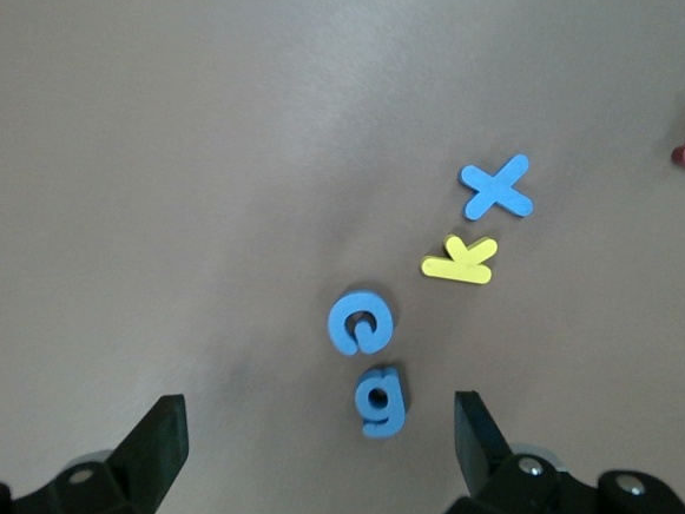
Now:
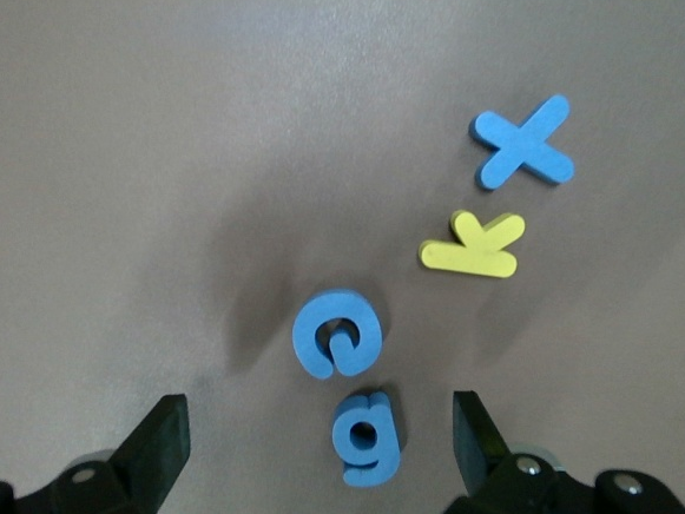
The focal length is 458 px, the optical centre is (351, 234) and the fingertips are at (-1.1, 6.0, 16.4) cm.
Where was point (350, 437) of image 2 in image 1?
[368, 399]
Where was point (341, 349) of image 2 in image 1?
[363, 334]
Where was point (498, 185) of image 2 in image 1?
[478, 217]
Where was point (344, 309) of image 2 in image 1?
[366, 305]
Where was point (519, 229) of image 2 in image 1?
[493, 249]
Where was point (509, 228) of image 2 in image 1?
[486, 248]
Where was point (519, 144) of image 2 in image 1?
[493, 188]
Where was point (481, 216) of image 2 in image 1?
[466, 239]
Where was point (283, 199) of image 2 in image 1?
[323, 223]
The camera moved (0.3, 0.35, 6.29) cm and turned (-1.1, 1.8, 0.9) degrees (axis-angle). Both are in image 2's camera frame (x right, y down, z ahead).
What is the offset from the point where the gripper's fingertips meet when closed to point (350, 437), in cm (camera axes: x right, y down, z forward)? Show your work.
Match in image 1: (368, 399)
Lens distortion: small
Corrected for the turn = (368, 399) rotated by (1.1, -1.8, -0.9) degrees = (356, 389)
Parallax in y = 389 − 437 = -48 px
Pixels from centre = 389 − 234 = 155 px
Depth = (focal length × move down − pixels from centre × move ahead) / parallax = (458 × 0.35 − 155 × 6.29) / (-48) = (160.3 − 974.95) / (-48) = -814.65 / (-48) = 17.0 cm
Right of the camera = (x − centre x) × depth / focal length = (350 − 351) × 17.0 / 458 = 0.0 cm
Down from the camera = (y − centre y) × depth / focal length = (437 − 234) × 17.0 / 458 = 7.5 cm
From the fingertips = (right, down, depth) − fingertips = (0.0, 7.5, 17.0) − (-1.1, 6.0, 16.4) = (1.1, 1.5, 0.6) cm
If I closed now, would that point be between the fingertips? maybe
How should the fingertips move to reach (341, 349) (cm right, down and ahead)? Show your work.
Match in image 1: (363, 334)
Lens distortion: small
Corrected for the turn = (363, 334) rotated by (1.1, -1.8, -0.9) degrees = (350, 325)
Parallax in y = 325 − 349 = -24 px
Pixels from centre = 325 − 234 = 91 px
Depth = (focal length × move down − pixels from centre × move ahead) / parallax = (458 × 0.35 − 91 × 6.29) / (-24) = (160.3 − 572.39) / (-24) = -412.09 / (-24) = 17.2 cm
Right of the camera = (x − centre x) × depth / focal length = (341 − 351) × 17.2 / 458 = -0.4 cm
Down from the camera = (y − centre y) × depth / focal length = (349 − 234) × 17.2 / 458 = 4.3 cm
From the fingertips = (right, down, depth) − fingertips = (-0.4, 4.3, 17.2) − (-1.1, 6.0, 16.4) = (0.7, -1.7, 0.8) cm
If I closed now, would that point be between the fingertips? maybe
